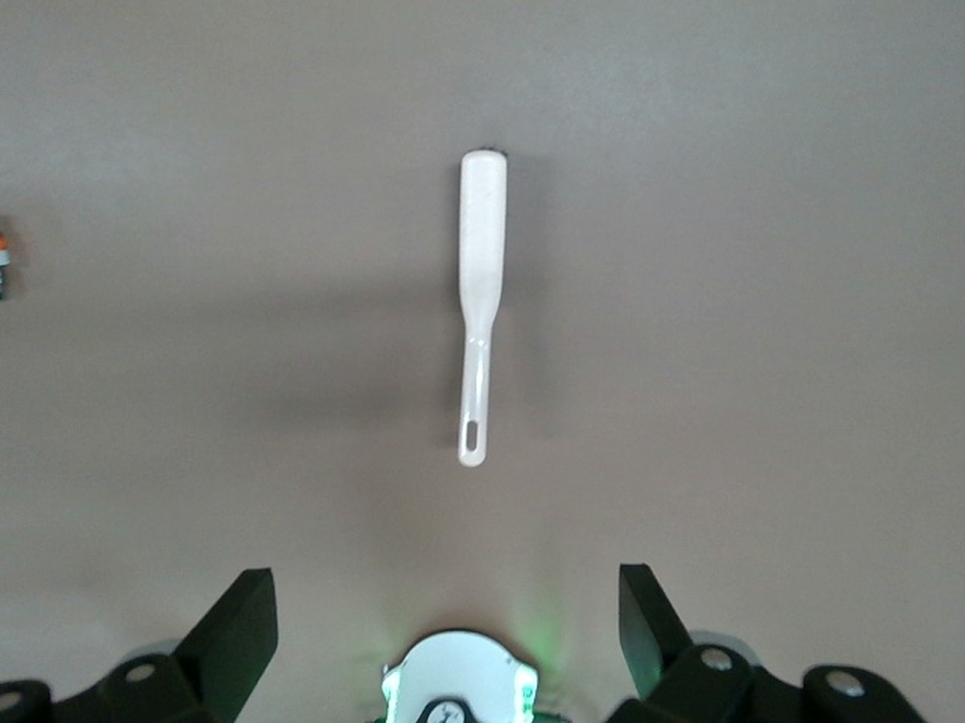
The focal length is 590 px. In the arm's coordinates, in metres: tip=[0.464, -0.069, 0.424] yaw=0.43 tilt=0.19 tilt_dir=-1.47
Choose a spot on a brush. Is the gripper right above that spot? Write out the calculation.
Brush: pixel (478, 308)
Spot straight below the gripper: (496, 302)
Error right in the picture ~ -0.016 m
Error up in the picture ~ -0.004 m
Picture right, in the arm's axes = (cos(yaw), sin(yaw)) = (cos(0.43), sin(0.43)) = (0.909, 0.417)
Picture up, in the arm's axes = (-sin(yaw), cos(yaw)) = (-0.417, 0.909)
Move = error right * picture right + error up * picture up = -0.016 * (0.909, 0.417) + (-0.004) * (-0.417, 0.909) = (-0.013, -0.010) m
Goal = tip + move = (0.464, -0.069) + (-0.013, -0.010) = (0.451, -0.079) m
Distance to move = sqrt((-0.013)**2 + (-0.010)**2) = 0.016 m
Lined up (within 0.02 m)? 0.016 < 0.02, so yes
